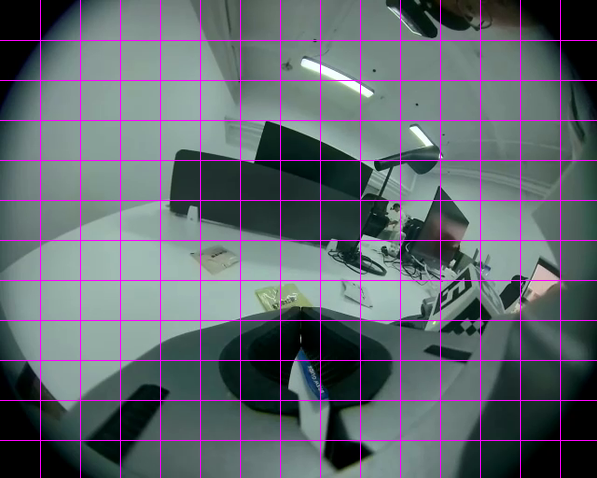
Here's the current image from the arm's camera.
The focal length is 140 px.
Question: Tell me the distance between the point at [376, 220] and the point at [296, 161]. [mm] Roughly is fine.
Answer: 1392 mm

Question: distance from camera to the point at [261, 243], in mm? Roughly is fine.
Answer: 476 mm

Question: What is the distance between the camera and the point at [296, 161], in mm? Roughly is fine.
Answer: 606 mm

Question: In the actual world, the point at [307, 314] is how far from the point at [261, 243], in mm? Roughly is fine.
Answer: 407 mm

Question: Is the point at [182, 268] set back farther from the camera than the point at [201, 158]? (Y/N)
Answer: N

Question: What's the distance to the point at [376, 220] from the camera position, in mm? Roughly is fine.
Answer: 1605 mm

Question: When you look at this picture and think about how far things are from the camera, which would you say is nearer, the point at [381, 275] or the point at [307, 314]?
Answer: The point at [307, 314]

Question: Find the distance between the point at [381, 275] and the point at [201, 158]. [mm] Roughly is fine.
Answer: 823 mm

